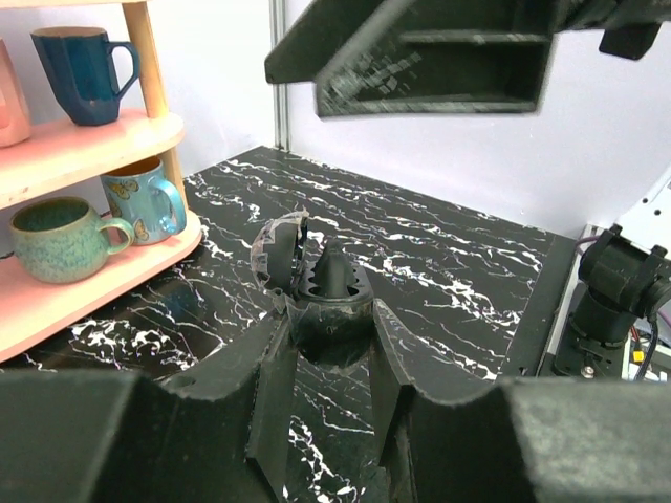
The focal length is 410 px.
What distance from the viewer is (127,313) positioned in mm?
537

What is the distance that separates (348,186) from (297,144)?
27.5 cm

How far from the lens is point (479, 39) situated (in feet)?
0.452

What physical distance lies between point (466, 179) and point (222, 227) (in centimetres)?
49.7

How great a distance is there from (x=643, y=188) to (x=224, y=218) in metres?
0.727

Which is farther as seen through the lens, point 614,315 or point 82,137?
point 82,137

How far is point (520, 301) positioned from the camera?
58.7 cm

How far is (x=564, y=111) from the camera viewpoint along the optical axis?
0.692 m

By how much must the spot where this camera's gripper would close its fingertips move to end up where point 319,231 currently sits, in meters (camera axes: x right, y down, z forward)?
(-0.029, -0.062, 0.568)

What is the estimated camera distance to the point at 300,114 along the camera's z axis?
1011 mm

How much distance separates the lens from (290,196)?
32.24 inches

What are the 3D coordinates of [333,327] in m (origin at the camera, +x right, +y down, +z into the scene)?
(-0.001, 0.020, 0.111)

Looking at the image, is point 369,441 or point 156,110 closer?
point 369,441

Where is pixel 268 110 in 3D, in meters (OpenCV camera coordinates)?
(-0.169, -0.360, 1.014)

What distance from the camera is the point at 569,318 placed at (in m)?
0.541

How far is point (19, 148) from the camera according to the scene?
0.483 meters

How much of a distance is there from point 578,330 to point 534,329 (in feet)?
0.170

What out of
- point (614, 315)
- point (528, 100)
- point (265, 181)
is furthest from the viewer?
point (265, 181)

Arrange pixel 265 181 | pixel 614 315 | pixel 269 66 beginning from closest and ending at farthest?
pixel 269 66, pixel 614 315, pixel 265 181

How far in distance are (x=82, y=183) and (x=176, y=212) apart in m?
0.225

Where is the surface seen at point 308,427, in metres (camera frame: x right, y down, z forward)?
(-0.029, 0.176, 0.418)

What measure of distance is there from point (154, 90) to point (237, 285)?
29.7 centimetres

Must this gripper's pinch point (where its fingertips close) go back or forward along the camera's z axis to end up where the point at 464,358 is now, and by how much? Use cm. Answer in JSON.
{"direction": "forward", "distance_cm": 34.9}

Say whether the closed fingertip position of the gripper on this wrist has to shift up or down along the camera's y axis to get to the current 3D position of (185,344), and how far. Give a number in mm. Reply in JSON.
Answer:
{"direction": "down", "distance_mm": 90}

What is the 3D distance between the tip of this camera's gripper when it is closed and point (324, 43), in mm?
143

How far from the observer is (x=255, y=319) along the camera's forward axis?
0.539 m

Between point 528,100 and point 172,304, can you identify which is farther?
point 172,304
